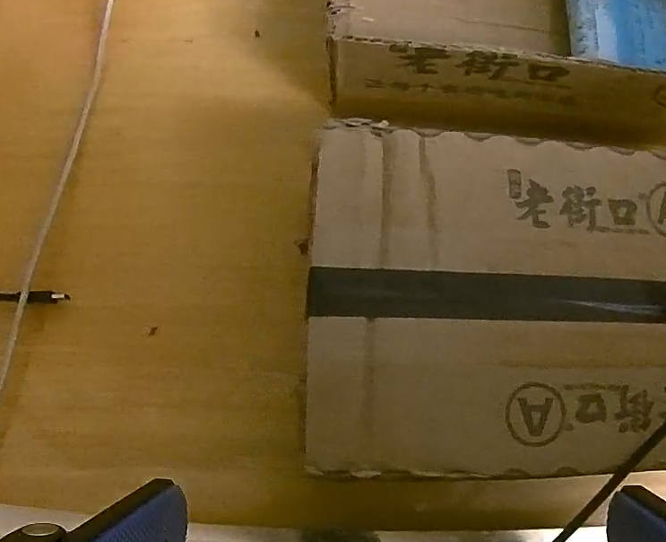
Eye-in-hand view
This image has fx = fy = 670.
(1) I'd like the distance from the camera to the open box at 545,91.
Solution: 29.7 cm
(2) What's the depth of point 469,249 in this frame?
Solution: 24.1 cm
(3) What distance separates point 271,11 from the camera?
Solution: 35.6 cm
